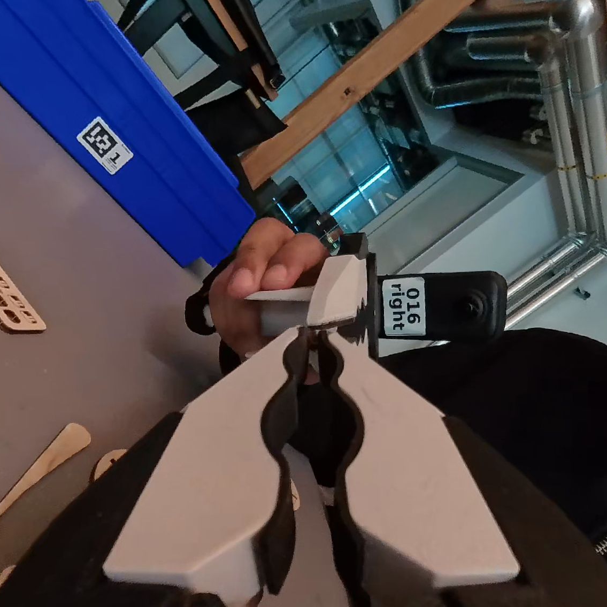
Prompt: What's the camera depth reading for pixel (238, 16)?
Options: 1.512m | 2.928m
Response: 1.512m

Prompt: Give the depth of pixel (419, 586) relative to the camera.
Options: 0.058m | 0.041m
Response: 0.058m

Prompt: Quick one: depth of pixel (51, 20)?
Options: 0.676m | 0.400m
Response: 0.400m

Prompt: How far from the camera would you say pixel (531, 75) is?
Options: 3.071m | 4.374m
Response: 3.071m

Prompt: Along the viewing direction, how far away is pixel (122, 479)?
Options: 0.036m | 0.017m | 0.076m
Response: 0.076m

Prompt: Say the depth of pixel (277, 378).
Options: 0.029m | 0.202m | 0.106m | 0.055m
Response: 0.106m

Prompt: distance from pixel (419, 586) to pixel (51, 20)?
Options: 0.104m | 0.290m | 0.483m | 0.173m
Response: 0.483m

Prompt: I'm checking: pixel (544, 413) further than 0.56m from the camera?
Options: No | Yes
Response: No

